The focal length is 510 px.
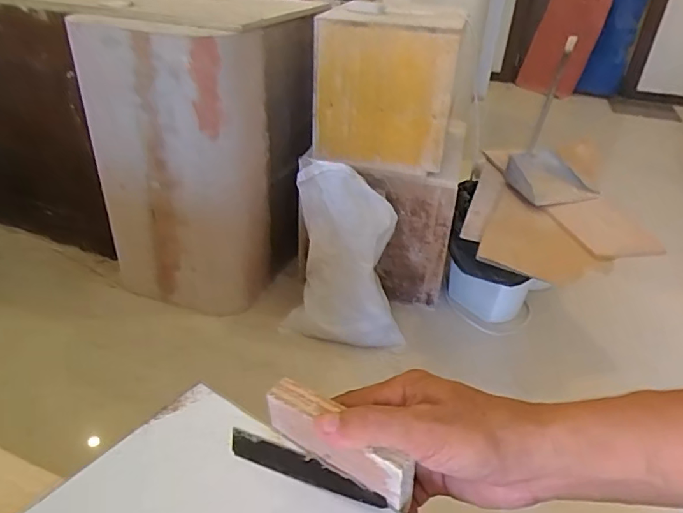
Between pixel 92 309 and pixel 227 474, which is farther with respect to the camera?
pixel 92 309

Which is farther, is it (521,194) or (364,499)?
(521,194)

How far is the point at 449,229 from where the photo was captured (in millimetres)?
1546

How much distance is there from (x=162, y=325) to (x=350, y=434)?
133.1cm

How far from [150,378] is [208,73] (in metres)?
0.827

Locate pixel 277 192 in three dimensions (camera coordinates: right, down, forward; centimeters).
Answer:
(-24.5, -24.5, 193.9)

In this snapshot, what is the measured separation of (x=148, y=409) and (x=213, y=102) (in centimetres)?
82.9

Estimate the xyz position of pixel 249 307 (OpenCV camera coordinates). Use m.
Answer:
(-0.307, 0.171, 1.694)

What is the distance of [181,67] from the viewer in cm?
121.7

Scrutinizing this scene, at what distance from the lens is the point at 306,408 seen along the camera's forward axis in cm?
28.9

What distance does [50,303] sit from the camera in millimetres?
1585

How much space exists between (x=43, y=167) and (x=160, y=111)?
0.663 m

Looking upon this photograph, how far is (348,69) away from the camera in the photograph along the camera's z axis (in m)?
1.359

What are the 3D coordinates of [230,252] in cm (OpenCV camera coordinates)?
(-35.1, -1.1, 160.4)

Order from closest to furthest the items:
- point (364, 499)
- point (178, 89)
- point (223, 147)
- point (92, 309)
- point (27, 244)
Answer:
point (364, 499) → point (178, 89) → point (223, 147) → point (92, 309) → point (27, 244)

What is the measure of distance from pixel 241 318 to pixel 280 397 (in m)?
1.337

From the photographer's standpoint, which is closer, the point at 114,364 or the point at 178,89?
the point at 178,89

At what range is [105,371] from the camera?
55.35 inches

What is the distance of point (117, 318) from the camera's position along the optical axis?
1.544 metres

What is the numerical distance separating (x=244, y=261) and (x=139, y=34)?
73.0cm

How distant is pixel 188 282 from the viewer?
5.246 feet

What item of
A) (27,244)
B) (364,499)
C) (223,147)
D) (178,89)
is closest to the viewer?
(364,499)

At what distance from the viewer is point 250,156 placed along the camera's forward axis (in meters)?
1.456
